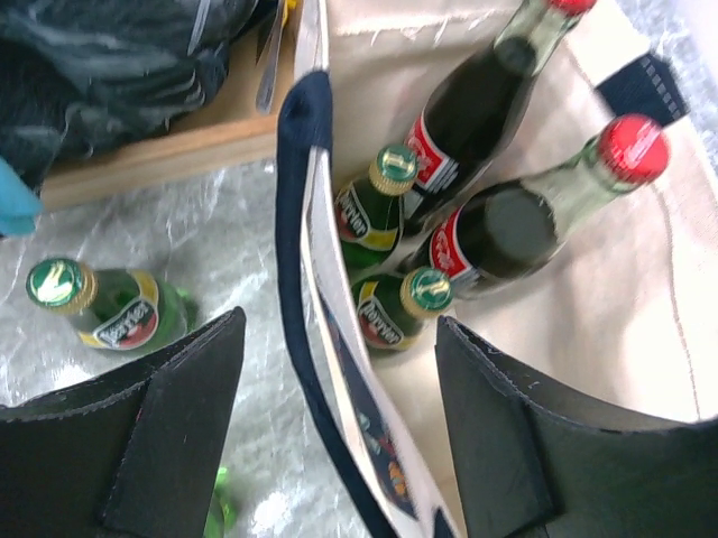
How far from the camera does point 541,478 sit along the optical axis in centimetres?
6.4

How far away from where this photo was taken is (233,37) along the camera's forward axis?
41.0cm

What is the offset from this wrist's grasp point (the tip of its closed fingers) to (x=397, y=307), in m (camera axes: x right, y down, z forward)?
(0.031, 0.005, 0.124)

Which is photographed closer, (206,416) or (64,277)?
(206,416)

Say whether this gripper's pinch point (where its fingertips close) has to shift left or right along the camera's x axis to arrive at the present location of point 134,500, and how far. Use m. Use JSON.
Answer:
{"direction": "left", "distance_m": 0.034}

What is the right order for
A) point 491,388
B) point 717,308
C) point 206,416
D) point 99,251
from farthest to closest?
point 99,251 → point 717,308 → point 206,416 → point 491,388

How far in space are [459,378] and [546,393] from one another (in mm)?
35

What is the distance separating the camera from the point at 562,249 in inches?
11.99

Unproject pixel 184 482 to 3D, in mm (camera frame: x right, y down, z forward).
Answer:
(-40, 48, 100)

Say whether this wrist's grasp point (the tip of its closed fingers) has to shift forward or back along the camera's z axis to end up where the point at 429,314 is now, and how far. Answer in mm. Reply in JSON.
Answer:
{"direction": "forward", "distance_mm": 93}

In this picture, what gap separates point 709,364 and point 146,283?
31.9 cm

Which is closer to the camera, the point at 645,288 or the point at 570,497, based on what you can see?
the point at 570,497

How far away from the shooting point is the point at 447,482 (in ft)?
1.294

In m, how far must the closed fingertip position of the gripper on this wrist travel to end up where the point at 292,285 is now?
0.125

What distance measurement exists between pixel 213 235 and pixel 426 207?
20.2cm

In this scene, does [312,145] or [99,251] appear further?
[99,251]

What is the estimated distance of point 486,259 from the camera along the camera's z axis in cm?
25.4

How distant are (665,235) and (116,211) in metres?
0.426

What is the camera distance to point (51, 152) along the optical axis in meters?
0.261

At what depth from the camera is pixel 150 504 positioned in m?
0.084

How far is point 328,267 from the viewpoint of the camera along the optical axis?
17.6 centimetres

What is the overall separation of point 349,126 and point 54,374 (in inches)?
12.53

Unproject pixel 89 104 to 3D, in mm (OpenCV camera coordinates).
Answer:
(-179, -111, 289)

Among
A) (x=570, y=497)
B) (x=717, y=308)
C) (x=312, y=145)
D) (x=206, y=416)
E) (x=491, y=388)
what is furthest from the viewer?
(x=717, y=308)

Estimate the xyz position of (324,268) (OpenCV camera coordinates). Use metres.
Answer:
(-0.013, -0.001, 0.181)

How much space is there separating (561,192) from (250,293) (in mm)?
289

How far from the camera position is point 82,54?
0.210 meters
